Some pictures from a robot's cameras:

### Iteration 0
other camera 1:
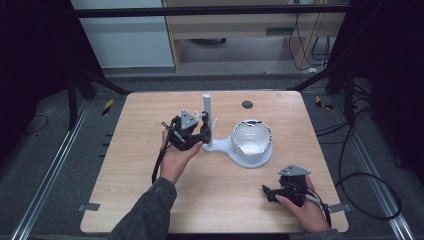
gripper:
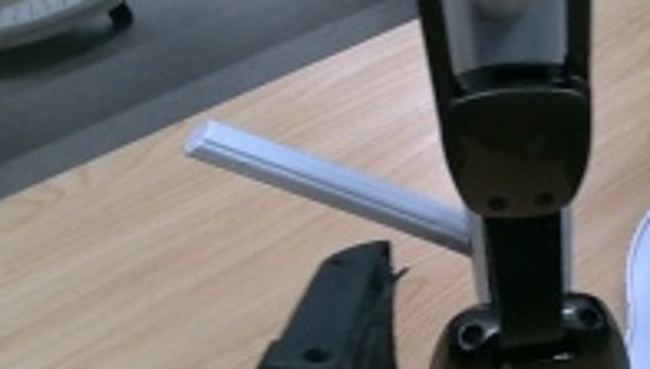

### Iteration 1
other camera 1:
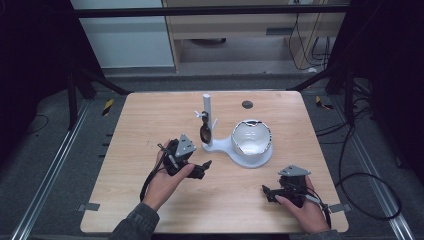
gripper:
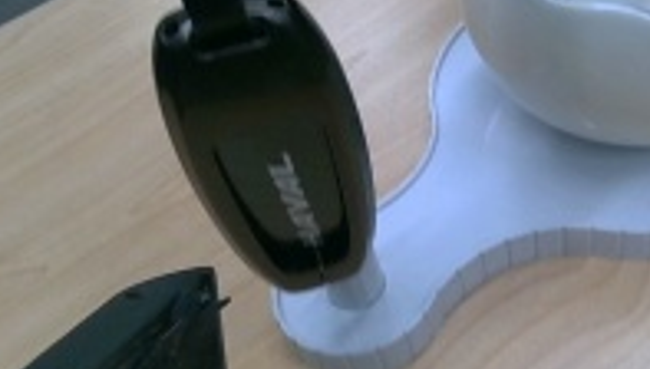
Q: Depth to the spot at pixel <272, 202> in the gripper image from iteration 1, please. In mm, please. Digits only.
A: 178
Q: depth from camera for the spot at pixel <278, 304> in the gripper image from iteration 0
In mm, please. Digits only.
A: 313
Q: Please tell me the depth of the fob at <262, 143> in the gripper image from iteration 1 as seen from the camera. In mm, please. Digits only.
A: 164
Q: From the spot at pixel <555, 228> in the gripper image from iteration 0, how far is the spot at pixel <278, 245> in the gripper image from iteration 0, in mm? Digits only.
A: 242
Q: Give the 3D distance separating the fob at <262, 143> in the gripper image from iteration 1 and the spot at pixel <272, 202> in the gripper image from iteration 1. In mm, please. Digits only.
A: 19
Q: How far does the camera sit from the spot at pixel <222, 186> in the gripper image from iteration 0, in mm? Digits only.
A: 382
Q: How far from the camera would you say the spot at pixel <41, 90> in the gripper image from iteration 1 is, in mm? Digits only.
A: 395
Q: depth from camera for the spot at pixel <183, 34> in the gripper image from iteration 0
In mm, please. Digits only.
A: 1824
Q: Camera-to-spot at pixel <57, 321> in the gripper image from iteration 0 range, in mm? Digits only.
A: 336
